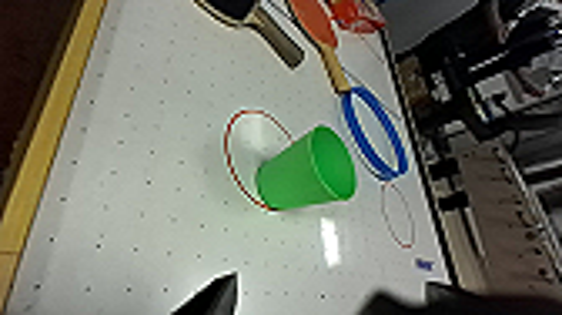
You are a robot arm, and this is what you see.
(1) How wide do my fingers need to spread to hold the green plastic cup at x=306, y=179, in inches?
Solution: 2.2 inches.
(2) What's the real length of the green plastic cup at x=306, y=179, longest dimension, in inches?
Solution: 3.9 inches.
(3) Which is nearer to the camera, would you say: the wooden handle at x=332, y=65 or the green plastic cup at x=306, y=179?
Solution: The green plastic cup.
